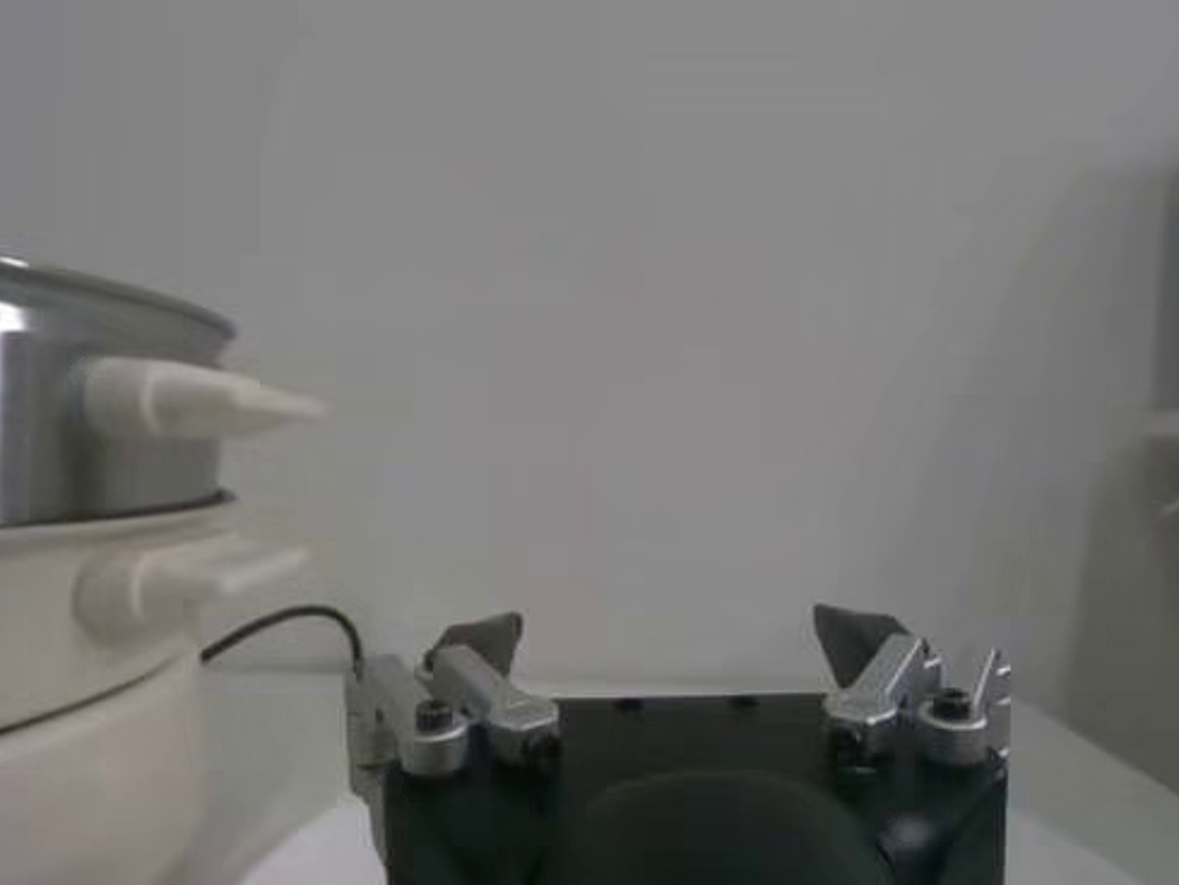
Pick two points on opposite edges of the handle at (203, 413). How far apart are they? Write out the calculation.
Physical size ≈ 2.3 cm
Edges: (203, 369), (203, 438)
Apparent size = 438 - 369 = 69 px
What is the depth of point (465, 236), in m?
0.592
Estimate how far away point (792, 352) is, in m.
0.636
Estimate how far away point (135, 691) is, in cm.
26.9
